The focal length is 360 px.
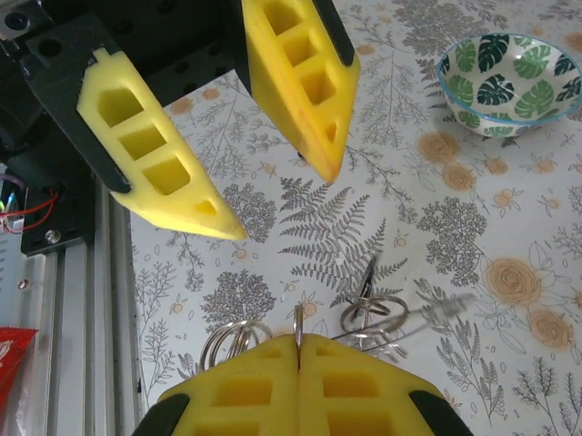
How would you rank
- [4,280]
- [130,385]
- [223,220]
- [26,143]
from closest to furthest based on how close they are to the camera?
[223,220], [130,385], [26,143], [4,280]

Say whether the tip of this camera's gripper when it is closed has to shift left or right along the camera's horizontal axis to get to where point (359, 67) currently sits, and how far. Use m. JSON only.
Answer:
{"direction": "right", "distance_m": 0.021}

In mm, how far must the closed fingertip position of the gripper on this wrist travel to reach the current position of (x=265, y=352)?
16

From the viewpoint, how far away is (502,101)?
14.47 inches

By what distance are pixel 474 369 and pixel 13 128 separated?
41.2 cm

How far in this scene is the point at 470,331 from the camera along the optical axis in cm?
27.0

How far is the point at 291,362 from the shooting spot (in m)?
0.074

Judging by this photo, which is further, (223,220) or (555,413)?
(555,413)

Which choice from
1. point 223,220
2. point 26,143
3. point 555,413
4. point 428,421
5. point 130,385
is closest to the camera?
point 428,421

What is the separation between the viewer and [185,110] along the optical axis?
43.1 cm

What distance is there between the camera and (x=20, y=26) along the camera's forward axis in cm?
10.4

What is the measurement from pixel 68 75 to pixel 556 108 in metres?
0.375

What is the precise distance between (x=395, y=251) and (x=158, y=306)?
212mm

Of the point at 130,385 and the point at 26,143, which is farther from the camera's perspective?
the point at 26,143

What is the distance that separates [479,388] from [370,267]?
0.117 m

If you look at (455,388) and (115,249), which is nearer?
(455,388)

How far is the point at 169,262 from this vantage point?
330 millimetres

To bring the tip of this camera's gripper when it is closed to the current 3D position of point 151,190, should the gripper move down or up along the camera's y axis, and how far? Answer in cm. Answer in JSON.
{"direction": "up", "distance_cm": 4.3}

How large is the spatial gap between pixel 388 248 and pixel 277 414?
269 millimetres

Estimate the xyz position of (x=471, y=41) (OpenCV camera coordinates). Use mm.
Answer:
(179, -178, 353)

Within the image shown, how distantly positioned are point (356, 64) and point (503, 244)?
0.255 m

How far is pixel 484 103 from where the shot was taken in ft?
1.212

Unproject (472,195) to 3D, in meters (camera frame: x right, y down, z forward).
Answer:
(0.166, -0.020, 0.328)

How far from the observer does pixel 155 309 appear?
309 millimetres

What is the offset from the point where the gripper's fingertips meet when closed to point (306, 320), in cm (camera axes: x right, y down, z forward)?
(0.9, 4.8, 19.6)

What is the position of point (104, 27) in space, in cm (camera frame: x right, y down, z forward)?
(-5.4, -5.5, 10.1)

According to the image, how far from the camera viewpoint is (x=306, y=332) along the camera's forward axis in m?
0.290
